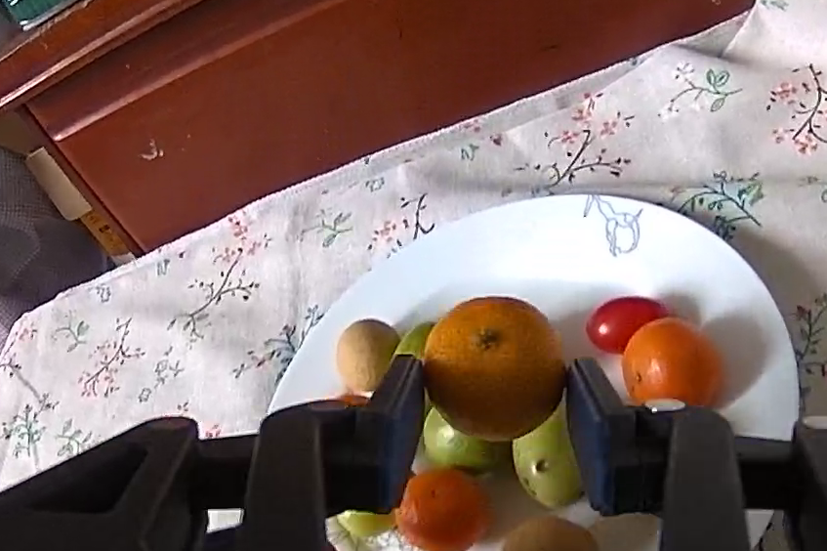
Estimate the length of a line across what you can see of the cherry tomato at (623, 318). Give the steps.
Actual span ≈ 2.6 cm
Opposite edges: (592, 344), (648, 298)
Span in pixels = √((648 − 592)² + (344 − 298)²) = 72 px
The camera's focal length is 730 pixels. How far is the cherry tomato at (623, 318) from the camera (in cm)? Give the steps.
Depth = focal length × actual span ÷ span in pixels = 730 × 2.6 ÷ 72 = 26.4 cm
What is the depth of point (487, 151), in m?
0.377
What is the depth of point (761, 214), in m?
0.276
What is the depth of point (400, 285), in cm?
31.6
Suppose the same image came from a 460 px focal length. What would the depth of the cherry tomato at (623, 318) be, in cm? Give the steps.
Depth = focal length × actual span ÷ span in pixels = 460 × 2.6 ÷ 72 = 16.6 cm
